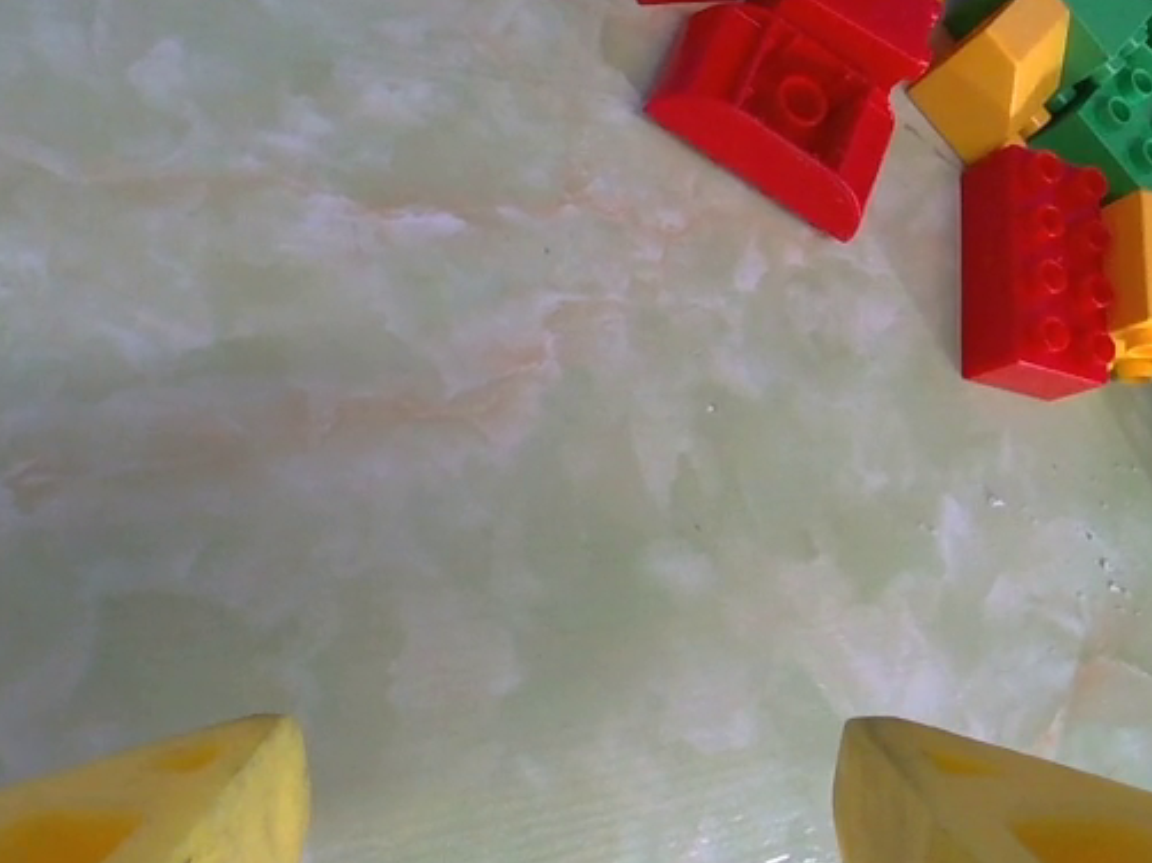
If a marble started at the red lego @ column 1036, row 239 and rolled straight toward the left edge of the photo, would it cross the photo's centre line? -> yes
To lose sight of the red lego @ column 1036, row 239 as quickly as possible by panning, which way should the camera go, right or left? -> left
